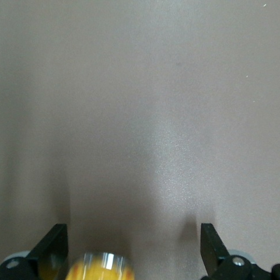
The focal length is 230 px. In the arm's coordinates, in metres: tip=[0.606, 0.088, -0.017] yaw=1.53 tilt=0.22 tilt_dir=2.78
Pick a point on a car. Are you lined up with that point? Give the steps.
Car: pixel (100, 267)
Spot straight below the gripper: (134, 228)
Gap right in the picture ~ -0.021 m
Gap up in the picture ~ -0.016 m
Picture right, in the arm's axes = (cos(yaw), sin(yaw)) = (cos(1.53), sin(1.53)) = (0.041, 0.999)
Picture up, in the arm's axes = (-sin(yaw), cos(yaw)) = (-0.999, 0.041)
Move = gap right * picture right + gap up * picture up = -0.021 * (0.041, 0.999) + (-0.016) * (-0.999, 0.041) = (0.015, -0.022) m
Goal = tip + move = (0.606, 0.088) + (0.015, -0.022) = (0.621, 0.066) m
Length of the move = sqrt(0.015**2 + (-0.022)**2) = 0.027 m
Lined up (within 0.02 m)? 0.027 >= 0.02, so no
